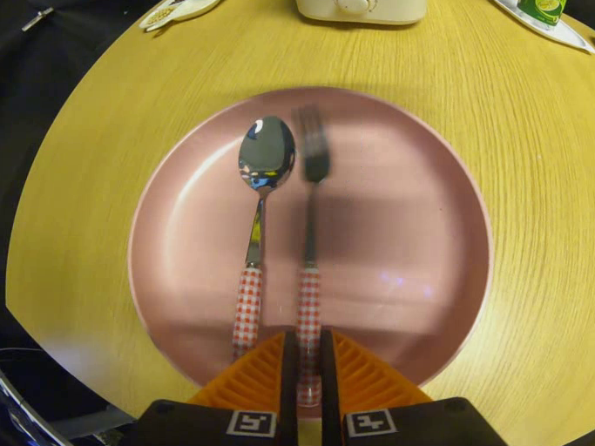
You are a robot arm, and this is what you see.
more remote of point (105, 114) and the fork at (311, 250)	Point (105, 114)
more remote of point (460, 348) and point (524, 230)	Point (524, 230)
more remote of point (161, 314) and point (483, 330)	Point (161, 314)
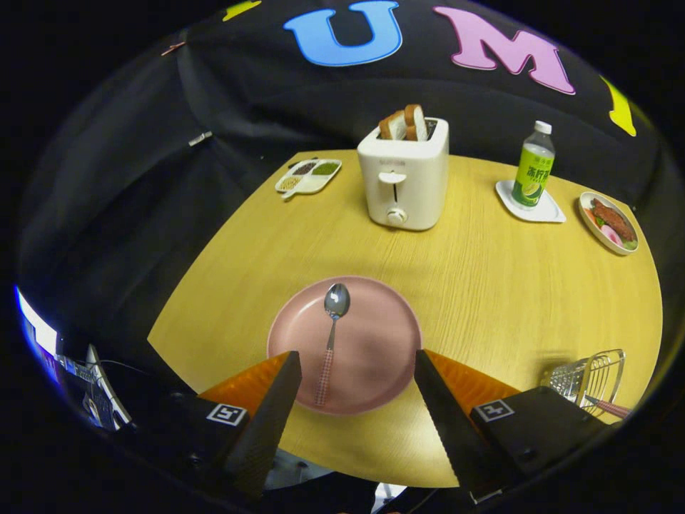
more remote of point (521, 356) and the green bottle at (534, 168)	The green bottle at (534, 168)
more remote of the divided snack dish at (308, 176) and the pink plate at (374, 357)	The divided snack dish
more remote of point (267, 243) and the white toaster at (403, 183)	Point (267, 243)
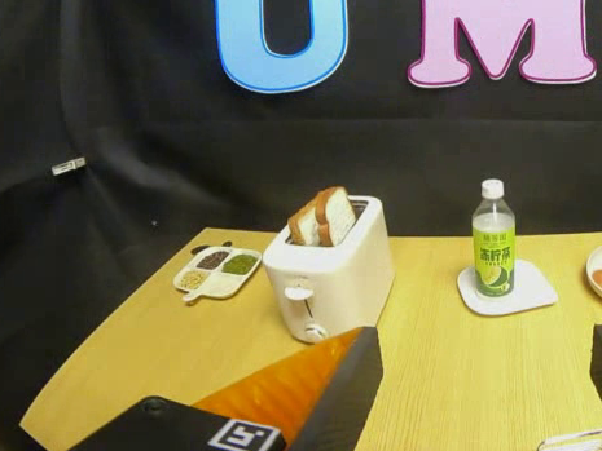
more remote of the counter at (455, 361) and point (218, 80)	Point (218, 80)
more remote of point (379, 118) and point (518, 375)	Point (379, 118)
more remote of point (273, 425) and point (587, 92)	Point (587, 92)
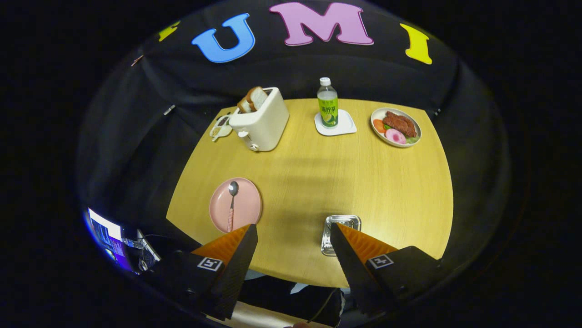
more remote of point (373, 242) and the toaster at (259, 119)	The toaster at (259, 119)
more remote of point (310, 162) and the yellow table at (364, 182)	Point (310, 162)
